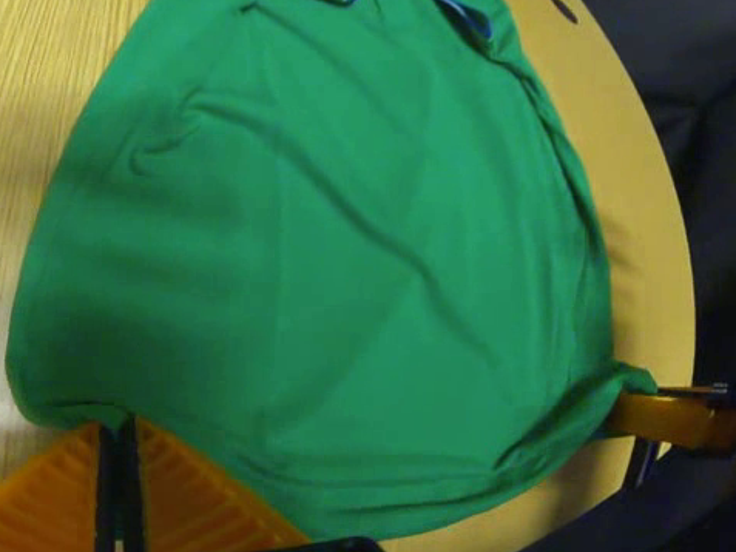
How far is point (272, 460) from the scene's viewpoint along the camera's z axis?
0.192 meters

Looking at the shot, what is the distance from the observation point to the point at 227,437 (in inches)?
7.34

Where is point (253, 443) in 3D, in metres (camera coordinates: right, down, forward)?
(-0.041, 0.078, 0.191)

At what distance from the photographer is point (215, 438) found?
0.184 meters

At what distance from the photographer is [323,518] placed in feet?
0.652

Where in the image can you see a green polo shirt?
[327,221]

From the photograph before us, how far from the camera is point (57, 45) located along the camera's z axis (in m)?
0.187

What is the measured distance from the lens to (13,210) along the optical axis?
159mm

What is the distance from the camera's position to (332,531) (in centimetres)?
20.1

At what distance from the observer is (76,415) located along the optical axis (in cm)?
15.7
